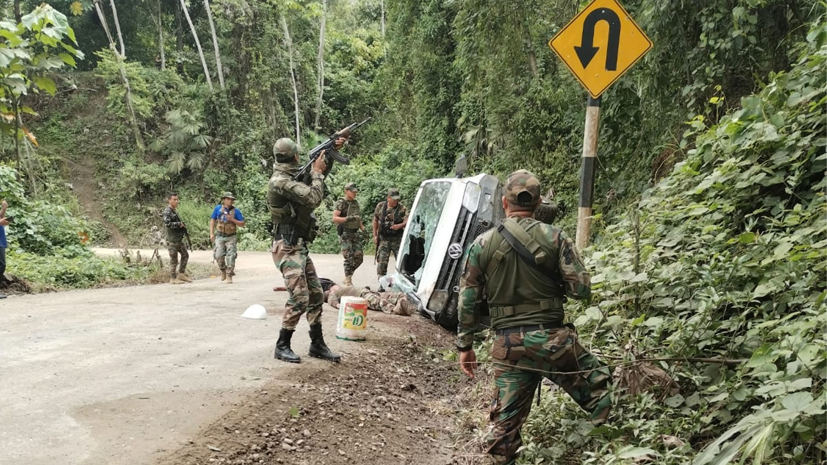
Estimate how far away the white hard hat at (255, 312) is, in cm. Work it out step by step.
Edges: (241, 315), (266, 316)
Real size: about 33.4 cm
Size in the image = sqrt((266 - 241)^2 + (316 - 315)^2) = 25 px
Focal length: about 590 px
Depth = focal length * real size / size in the image = 590 * 33.4 / 25 = 788.2 cm
